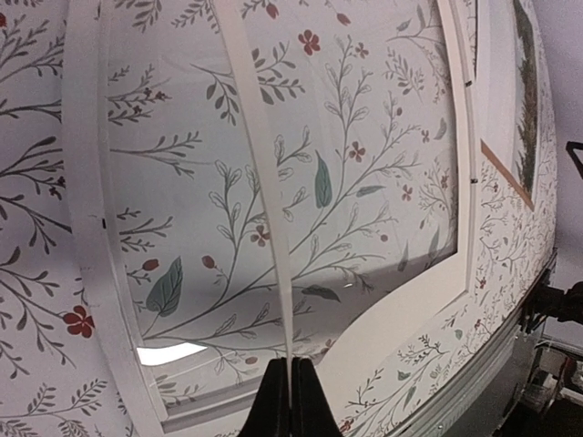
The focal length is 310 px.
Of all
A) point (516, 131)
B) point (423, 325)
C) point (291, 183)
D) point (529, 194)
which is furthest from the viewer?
point (529, 194)

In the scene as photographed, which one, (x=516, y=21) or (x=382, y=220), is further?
(x=516, y=21)

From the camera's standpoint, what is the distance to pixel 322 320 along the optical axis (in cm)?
20.4

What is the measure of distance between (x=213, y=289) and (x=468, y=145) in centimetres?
27.2

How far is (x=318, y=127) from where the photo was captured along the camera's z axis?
18.5 cm

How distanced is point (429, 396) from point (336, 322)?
227 millimetres

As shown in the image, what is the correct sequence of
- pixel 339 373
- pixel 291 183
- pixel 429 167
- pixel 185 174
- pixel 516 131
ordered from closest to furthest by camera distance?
pixel 185 174, pixel 291 183, pixel 339 373, pixel 429 167, pixel 516 131

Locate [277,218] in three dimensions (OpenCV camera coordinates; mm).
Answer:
(-6, 3, 178)

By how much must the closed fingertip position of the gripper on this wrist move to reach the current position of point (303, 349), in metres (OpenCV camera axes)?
(0.010, 0.041, 0.105)

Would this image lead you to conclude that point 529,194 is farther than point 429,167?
Yes

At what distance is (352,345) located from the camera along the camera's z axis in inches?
8.56

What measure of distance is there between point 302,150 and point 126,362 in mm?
152

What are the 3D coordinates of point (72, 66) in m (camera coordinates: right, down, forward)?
(-0.094, -0.064, 0.102)

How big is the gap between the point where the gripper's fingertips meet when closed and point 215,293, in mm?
81

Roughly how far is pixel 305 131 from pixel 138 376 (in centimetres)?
16.6

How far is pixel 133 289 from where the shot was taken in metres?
0.140

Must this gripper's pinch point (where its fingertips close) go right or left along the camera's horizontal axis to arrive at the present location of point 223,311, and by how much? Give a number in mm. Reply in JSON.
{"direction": "left", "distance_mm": 37}

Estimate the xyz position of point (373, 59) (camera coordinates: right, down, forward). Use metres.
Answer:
(0.062, -0.113, 0.203)

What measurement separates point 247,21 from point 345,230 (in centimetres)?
14.5

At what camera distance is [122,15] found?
4.69 inches

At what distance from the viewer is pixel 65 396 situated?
0.121 meters

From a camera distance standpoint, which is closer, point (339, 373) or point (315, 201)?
point (315, 201)

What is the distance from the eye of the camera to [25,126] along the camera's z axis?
0.342 ft

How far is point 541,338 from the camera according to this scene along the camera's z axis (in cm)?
66.8

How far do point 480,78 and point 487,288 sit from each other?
0.880ft

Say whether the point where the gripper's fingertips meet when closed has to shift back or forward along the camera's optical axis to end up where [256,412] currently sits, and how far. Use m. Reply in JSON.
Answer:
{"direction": "back", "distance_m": 0.031}

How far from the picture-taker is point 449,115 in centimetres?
26.0
